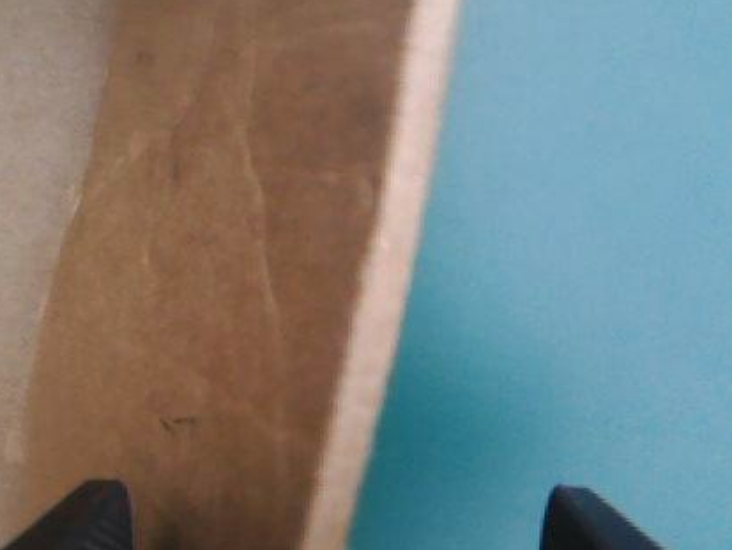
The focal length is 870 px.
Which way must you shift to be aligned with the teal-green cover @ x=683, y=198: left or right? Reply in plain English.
Relative to the gripper, the teal-green cover @ x=683, y=198 is on the right.

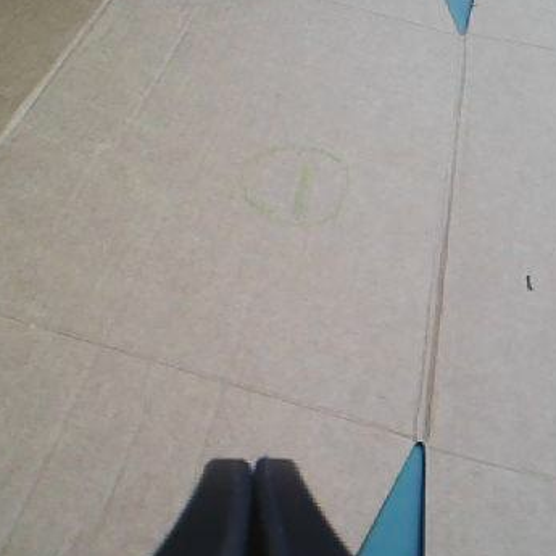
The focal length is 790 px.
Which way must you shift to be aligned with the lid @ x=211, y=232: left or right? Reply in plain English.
Relative to the gripper, the lid @ x=211, y=232 is on the left.

